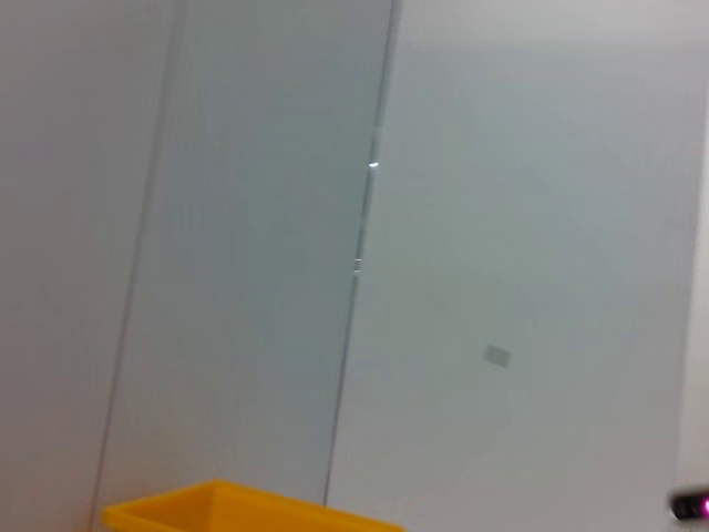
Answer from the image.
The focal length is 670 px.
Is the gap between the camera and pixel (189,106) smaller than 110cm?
Yes

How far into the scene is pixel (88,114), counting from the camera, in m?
0.48m

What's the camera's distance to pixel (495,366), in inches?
33in

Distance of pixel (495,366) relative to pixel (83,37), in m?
0.59m

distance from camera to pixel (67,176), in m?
0.47m

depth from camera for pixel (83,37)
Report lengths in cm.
47cm

